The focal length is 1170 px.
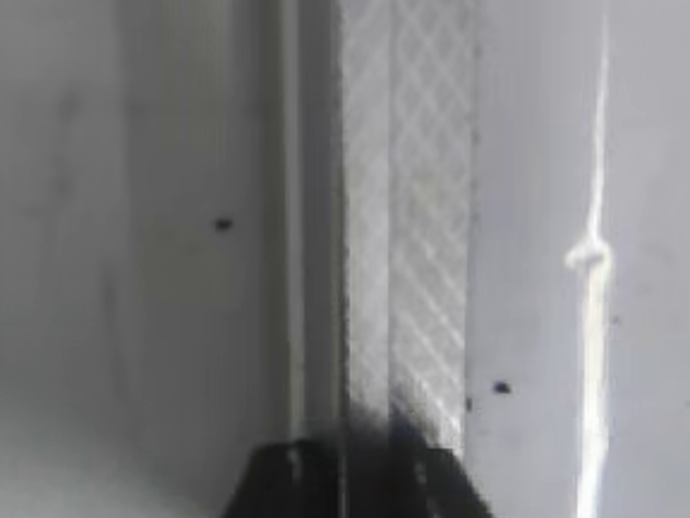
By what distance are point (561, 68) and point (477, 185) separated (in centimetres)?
1.4

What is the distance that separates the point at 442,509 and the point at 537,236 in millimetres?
34

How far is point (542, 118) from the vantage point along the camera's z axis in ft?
0.390

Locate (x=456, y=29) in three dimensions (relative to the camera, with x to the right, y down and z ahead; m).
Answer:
(0.010, -0.021, 0.106)

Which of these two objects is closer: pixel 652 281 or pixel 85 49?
pixel 85 49

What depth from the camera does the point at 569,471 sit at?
0.134 m

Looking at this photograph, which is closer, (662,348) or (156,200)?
(156,200)

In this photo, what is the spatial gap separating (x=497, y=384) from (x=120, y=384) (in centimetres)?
4.0

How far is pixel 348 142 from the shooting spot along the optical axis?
10.6 centimetres

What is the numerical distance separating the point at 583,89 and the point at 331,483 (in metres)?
0.047

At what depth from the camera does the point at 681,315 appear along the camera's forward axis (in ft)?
0.431

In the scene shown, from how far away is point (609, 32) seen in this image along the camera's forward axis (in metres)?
0.118

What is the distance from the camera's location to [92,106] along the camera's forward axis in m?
0.105

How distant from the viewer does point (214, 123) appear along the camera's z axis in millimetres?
109

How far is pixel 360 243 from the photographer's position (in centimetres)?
10.9

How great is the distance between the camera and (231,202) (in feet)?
0.367

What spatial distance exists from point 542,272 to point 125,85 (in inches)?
1.88

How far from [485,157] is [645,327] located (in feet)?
0.094

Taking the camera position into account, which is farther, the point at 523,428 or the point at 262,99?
the point at 523,428

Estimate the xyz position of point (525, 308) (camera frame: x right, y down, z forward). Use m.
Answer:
(0.019, 0.005, 0.125)

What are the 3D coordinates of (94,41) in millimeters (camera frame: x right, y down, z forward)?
(-22, -19, 103)
